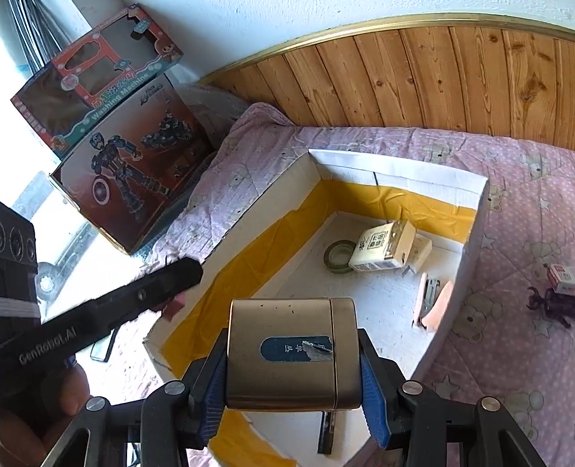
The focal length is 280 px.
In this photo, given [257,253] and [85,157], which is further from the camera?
[85,157]

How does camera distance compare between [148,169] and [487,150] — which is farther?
[148,169]

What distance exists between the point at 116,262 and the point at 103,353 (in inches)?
12.87

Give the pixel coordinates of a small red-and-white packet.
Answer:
(574, 278)

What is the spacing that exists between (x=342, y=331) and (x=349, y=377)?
1.9 cm

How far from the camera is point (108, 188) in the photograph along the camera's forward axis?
616 mm

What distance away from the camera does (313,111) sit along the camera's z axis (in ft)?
2.087

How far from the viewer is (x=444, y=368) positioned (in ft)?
0.705

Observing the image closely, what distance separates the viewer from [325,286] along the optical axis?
34.4 centimetres

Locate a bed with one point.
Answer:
[563, 192]

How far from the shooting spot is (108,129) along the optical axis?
584mm

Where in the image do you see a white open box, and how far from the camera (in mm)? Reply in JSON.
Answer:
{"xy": [401, 171], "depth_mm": 265}

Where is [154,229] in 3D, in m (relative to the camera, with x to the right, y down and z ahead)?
(-0.367, -0.017, 0.704)

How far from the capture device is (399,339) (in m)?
0.257

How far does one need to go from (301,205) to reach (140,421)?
0.321 metres

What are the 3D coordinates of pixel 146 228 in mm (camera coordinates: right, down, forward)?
(-400, -22, 716)

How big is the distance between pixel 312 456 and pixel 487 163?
477mm

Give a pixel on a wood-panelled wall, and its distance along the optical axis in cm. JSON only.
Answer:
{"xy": [473, 75], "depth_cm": 33.6}

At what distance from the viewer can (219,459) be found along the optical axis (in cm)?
13.4

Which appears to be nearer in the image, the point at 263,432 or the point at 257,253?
the point at 263,432

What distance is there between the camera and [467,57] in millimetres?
318
